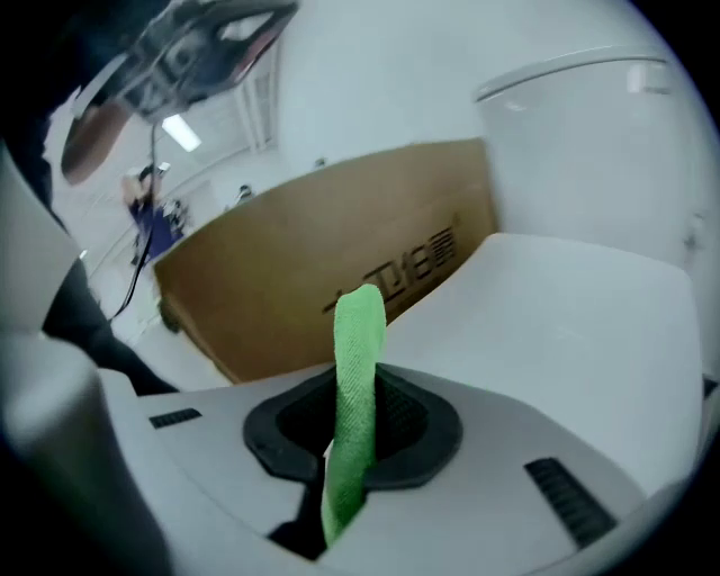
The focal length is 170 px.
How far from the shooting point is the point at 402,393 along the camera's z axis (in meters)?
0.07

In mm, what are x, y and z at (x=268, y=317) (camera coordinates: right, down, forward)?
(-156, 57, 263)

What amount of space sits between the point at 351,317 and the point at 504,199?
24.04 inches

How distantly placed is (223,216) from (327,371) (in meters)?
0.25

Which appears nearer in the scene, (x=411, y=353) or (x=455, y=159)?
(x=411, y=353)

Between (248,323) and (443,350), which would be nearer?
(443,350)

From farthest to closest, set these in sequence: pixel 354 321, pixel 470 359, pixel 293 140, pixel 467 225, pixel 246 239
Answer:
pixel 293 140, pixel 467 225, pixel 246 239, pixel 470 359, pixel 354 321

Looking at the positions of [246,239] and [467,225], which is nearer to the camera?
[246,239]

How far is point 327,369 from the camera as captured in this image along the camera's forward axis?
9.2 centimetres

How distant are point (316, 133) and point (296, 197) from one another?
1.61m

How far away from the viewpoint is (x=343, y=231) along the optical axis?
0.28m

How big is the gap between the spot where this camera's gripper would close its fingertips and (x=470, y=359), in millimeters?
141

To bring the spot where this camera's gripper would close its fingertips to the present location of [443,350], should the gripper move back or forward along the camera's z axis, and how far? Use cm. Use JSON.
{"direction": "forward", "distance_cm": 7.4}

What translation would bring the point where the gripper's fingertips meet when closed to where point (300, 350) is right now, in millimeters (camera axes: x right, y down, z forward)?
(-105, 72, 191)

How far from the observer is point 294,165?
2.38 m

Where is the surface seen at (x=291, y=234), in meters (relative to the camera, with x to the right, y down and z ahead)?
(-0.107, -0.077, 0.248)

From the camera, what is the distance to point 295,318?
28.3 cm

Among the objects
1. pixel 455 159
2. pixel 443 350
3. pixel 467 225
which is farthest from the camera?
pixel 467 225

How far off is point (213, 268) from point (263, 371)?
206 mm

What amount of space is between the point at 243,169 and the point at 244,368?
3.96 meters

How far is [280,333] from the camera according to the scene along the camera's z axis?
277 millimetres

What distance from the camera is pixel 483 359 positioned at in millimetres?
151

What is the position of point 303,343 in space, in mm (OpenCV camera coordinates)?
(-107, 111, 297)

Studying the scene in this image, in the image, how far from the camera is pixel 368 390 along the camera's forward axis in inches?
3.31

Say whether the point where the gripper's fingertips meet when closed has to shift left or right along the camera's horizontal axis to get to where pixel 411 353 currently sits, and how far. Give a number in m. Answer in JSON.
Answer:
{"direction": "right", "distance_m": 0.070}

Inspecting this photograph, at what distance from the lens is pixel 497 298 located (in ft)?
0.63

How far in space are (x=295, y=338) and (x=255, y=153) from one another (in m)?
4.07
